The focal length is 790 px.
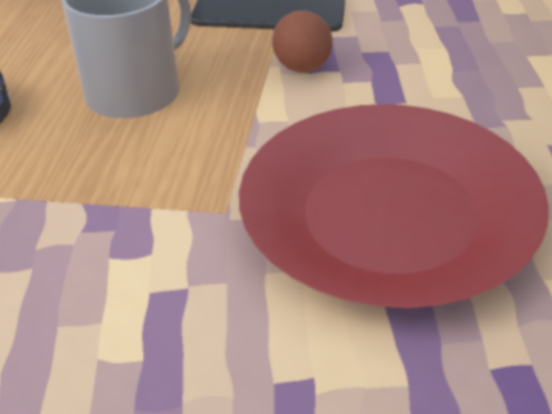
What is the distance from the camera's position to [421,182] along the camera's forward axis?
1.987 ft

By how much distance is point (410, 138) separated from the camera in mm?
636

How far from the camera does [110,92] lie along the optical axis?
26.53 inches

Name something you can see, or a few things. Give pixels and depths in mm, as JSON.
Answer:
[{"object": "plate", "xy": [394, 206], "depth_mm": 586}, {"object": "ball", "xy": [302, 41], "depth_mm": 698}]

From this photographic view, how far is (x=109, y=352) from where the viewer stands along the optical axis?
50.2cm

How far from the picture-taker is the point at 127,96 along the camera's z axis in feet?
2.217

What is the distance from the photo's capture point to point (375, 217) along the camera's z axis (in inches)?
22.72

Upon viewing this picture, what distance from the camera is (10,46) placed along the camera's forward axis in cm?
79.0

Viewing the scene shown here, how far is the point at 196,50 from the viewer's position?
2.541 feet
